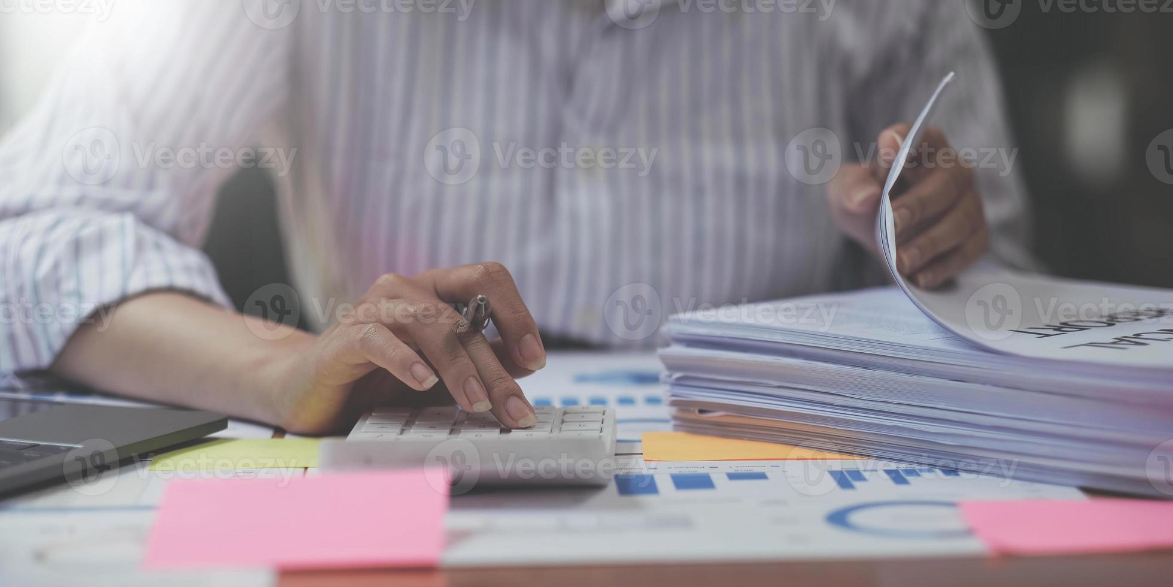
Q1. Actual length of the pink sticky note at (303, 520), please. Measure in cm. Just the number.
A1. 9.3

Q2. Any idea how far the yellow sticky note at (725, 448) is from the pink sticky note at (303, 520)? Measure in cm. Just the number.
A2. 17.2

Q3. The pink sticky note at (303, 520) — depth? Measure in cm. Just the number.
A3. 31.9

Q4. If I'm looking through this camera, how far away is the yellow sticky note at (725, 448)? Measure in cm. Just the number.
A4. 40.7

